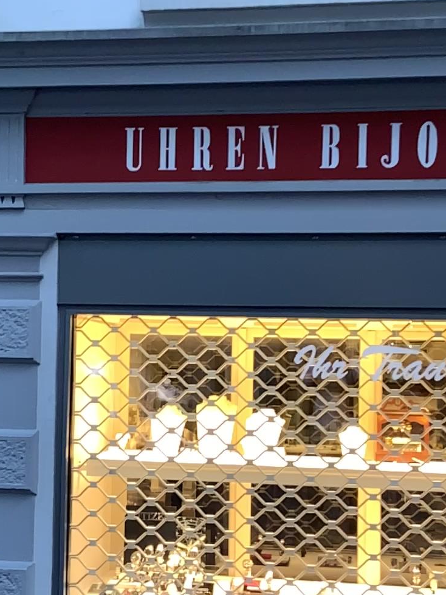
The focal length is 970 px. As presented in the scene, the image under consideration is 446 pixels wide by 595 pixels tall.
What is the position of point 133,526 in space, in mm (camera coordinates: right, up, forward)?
(-379, -973, 4097)

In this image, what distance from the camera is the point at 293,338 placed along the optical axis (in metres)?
3.97

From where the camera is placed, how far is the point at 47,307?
4.03 meters

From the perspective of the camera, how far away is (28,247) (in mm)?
4053

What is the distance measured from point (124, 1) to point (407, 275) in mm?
1611

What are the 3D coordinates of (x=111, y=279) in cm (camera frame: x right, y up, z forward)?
(-47, 7, 404)

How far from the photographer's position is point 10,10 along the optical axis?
4.13 m

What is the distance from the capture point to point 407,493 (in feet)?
12.9

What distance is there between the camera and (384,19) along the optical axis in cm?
375

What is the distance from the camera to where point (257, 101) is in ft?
12.9

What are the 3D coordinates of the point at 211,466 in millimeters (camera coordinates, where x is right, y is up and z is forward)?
(-48, -703, 4018)

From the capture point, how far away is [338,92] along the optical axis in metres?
3.86

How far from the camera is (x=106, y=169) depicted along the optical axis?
4014mm
